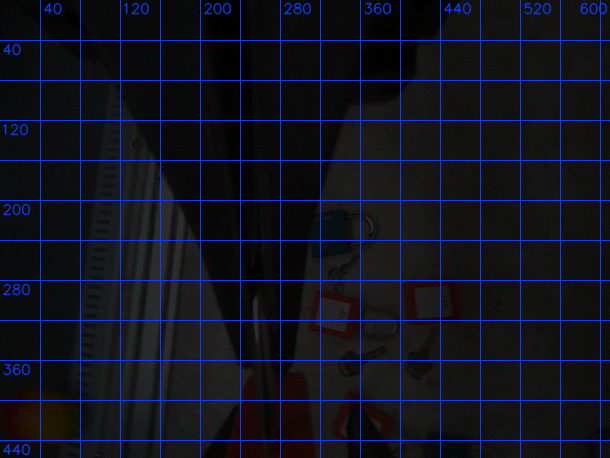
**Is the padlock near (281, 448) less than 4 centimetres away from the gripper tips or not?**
Yes.

